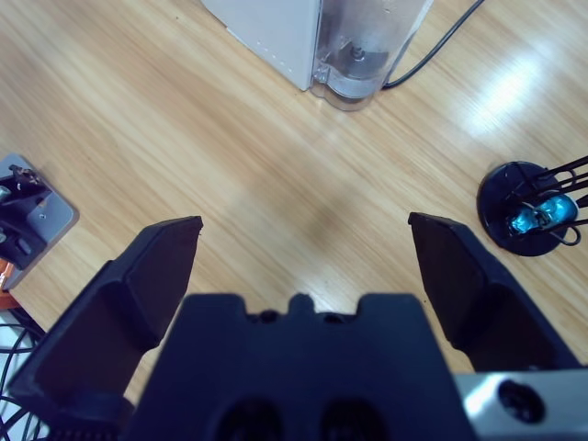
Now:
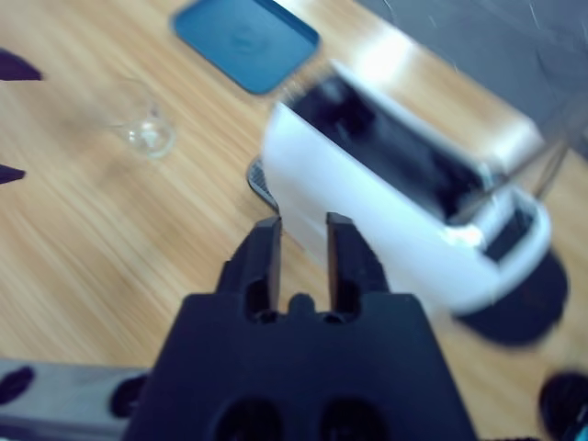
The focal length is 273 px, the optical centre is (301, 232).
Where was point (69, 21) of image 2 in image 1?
out of view
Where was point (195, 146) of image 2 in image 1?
out of view
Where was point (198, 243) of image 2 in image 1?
[107, 22]
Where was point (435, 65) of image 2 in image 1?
out of view
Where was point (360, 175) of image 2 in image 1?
out of view
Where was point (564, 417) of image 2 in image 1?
[511, 198]
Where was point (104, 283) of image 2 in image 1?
[9, 66]
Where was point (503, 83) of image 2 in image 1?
out of view
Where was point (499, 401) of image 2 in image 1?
[435, 182]
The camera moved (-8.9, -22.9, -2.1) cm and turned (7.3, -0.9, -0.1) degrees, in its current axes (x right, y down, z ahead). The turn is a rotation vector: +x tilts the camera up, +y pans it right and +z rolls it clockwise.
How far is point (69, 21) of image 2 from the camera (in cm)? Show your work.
Same point in image 1: out of view, so can't triangulate
Estimated depth ~ 46.8 cm
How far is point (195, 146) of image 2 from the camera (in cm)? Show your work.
Same point in image 1: out of view, so can't triangulate
Estimated depth ~ 41.5 cm
